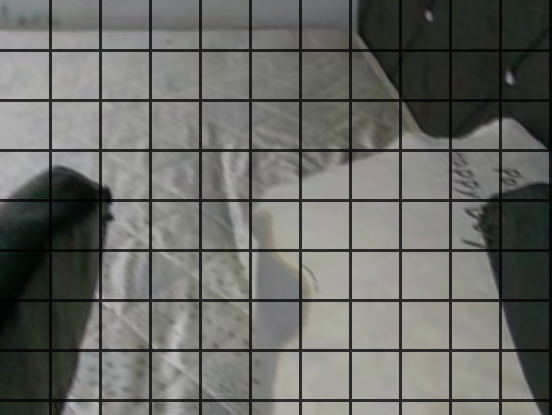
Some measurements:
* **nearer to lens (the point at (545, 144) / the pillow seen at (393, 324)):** the pillow seen at (393, 324)
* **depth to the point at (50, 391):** 7.9 centimeters
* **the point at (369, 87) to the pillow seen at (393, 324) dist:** 70.7 centimeters
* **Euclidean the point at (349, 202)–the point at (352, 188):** 2.9 centimeters
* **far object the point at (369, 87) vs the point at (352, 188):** the point at (369, 87)
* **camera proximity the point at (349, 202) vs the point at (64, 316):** the point at (64, 316)
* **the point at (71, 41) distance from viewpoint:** 116.4 centimeters
